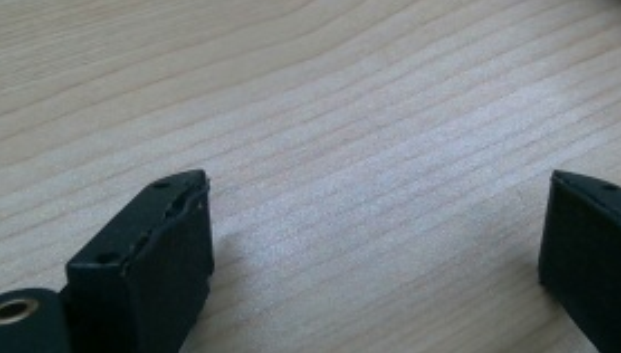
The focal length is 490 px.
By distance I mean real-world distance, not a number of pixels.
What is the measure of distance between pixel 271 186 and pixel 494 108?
61 mm

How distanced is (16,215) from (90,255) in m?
0.061

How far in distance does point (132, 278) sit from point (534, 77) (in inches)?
4.47

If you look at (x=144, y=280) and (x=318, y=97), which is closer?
(x=144, y=280)

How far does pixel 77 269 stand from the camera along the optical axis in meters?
0.064

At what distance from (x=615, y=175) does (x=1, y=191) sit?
0.147 meters

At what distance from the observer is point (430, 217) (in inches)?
4.33

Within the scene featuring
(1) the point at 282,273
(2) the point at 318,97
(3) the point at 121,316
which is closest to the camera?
(3) the point at 121,316

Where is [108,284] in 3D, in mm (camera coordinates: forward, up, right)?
(64, -14, -26)

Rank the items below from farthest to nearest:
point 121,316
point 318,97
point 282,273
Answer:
point 318,97 > point 282,273 > point 121,316

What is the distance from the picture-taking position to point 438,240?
0.107 meters

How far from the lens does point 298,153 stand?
4.70 inches

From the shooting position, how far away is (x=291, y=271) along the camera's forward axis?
105 millimetres

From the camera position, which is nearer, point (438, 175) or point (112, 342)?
point (112, 342)

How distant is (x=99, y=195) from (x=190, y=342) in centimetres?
4.2

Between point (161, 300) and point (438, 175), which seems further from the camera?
point (438, 175)

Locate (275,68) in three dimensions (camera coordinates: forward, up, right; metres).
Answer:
(0.133, 0.030, -0.009)

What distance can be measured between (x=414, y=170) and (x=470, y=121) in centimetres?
2.1

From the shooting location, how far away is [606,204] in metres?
0.074

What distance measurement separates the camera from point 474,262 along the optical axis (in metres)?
0.105

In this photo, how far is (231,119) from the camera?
0.125m

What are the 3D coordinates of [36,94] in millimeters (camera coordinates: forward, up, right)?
(131, 22, -73)

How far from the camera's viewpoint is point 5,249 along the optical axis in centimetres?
10.9
